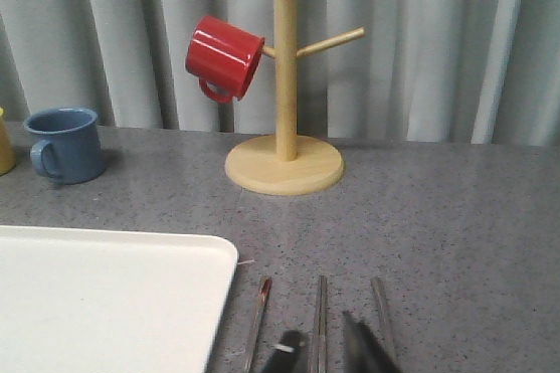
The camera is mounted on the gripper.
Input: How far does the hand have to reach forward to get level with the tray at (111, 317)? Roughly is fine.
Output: about 249 millimetres
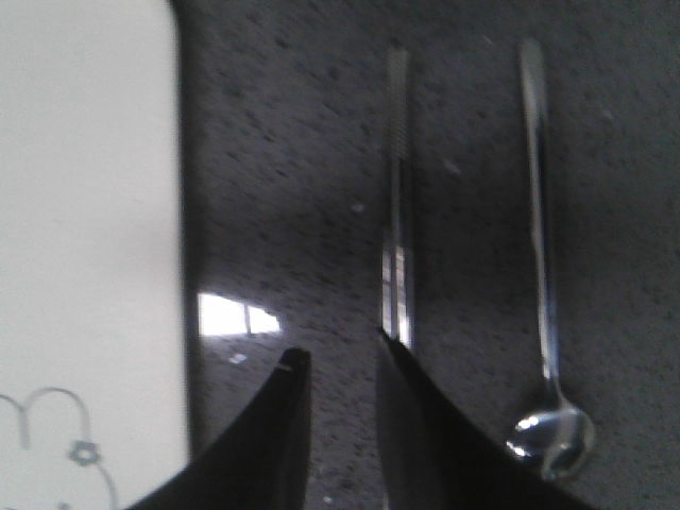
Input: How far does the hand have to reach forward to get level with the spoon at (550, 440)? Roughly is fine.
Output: about 74 millimetres
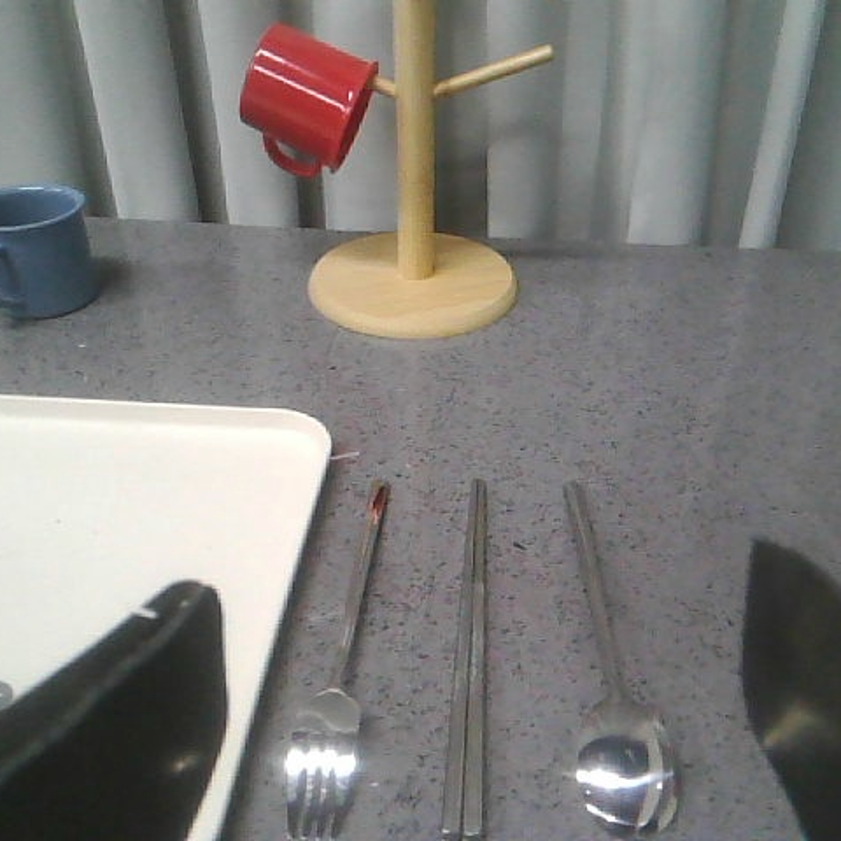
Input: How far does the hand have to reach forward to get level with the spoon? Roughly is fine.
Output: about 154 millimetres
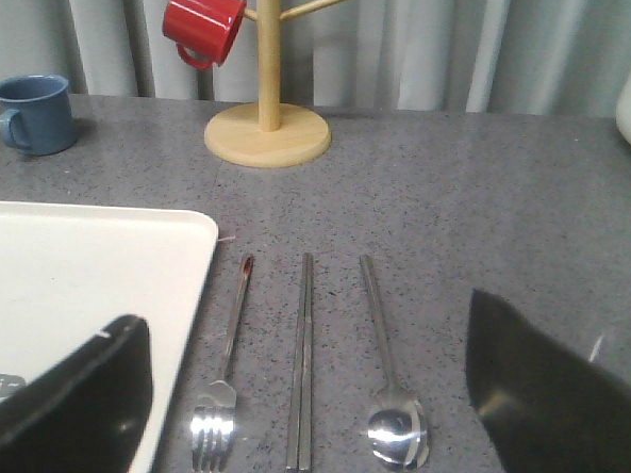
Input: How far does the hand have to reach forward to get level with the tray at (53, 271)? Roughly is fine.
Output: about 275 millimetres
